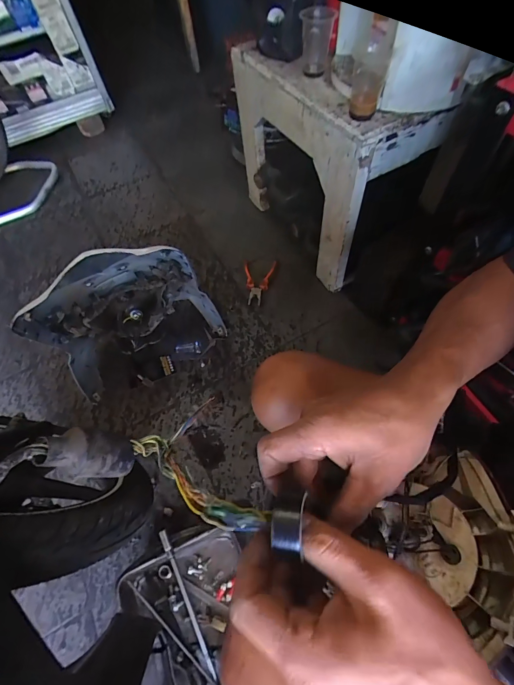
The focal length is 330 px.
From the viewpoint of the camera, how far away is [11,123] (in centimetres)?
124.2

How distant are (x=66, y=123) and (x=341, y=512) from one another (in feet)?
5.662

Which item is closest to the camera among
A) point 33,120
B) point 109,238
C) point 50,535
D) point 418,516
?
point 418,516

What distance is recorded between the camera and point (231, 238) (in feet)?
3.259

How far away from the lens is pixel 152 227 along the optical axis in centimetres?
111.4

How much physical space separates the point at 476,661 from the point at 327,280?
80.6 centimetres

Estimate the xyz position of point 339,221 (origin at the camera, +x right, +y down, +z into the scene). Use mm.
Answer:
(175, -257, 700)

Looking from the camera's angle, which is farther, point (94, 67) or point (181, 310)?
point (94, 67)

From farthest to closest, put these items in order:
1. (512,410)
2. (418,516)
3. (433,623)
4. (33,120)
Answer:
(33,120) > (512,410) > (418,516) > (433,623)

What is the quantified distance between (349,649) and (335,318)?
2.538 ft

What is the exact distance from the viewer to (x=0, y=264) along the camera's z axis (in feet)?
3.594

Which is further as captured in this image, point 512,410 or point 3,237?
point 3,237

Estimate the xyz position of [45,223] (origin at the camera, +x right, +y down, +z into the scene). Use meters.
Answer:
(-0.701, -0.396, 1.093)

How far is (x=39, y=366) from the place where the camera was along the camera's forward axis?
0.880 m

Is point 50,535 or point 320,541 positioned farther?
point 50,535

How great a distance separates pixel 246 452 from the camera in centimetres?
73.7

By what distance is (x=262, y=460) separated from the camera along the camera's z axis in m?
0.231

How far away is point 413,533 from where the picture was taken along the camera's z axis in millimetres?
299

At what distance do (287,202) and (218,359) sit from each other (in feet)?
1.498

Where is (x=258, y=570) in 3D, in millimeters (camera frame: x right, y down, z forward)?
(1, 131, 190)

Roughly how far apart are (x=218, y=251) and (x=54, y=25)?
1.054 metres

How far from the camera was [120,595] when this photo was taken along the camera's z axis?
60.4 cm

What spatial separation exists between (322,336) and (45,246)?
918mm
